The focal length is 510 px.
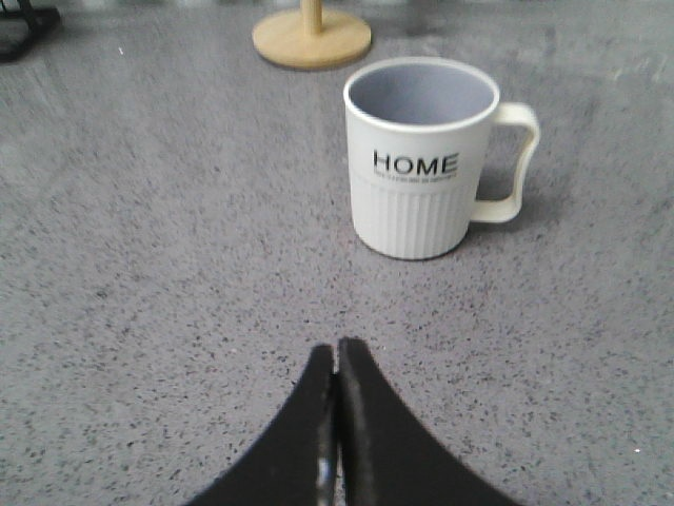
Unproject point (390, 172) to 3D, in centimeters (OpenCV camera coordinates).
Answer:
(2.5, -3.6, 26.5)

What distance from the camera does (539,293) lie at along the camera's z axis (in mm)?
287

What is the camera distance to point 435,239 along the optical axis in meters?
0.299

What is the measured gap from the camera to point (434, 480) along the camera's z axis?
65 mm

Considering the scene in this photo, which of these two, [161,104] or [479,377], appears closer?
[479,377]

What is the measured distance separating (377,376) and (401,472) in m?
0.029

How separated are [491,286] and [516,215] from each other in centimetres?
6.9

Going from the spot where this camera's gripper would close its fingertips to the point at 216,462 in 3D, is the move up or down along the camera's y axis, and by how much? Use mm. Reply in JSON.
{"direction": "down", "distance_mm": 63}

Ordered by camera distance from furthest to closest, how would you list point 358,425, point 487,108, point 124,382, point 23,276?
point 23,276 > point 487,108 > point 124,382 > point 358,425

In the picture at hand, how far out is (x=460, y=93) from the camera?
0.296m

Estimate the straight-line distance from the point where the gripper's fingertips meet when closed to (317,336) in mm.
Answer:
155

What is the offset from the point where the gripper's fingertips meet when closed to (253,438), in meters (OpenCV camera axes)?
(-0.040, 0.056, 0.115)

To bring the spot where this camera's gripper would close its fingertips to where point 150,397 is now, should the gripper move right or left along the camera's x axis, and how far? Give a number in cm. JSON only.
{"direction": "left", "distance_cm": 9.2}

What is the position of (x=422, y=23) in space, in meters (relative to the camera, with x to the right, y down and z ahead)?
(0.092, -0.246, 0.584)

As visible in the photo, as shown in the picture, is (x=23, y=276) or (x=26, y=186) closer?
(x=23, y=276)

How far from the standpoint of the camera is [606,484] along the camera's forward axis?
0.212m

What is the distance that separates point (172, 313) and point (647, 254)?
0.276 metres

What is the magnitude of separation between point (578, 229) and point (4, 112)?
48.5 cm

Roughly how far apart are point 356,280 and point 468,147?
0.098 metres

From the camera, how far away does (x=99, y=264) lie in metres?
0.318

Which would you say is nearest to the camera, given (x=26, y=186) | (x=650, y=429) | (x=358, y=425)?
(x=358, y=425)

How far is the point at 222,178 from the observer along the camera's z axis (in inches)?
14.92

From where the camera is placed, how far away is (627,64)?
1.604ft

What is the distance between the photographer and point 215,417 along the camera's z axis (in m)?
0.240

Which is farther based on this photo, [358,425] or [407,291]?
[407,291]

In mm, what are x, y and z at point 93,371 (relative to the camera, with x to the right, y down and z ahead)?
(-125, 65, 261)

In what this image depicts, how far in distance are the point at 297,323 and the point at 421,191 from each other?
0.317 feet
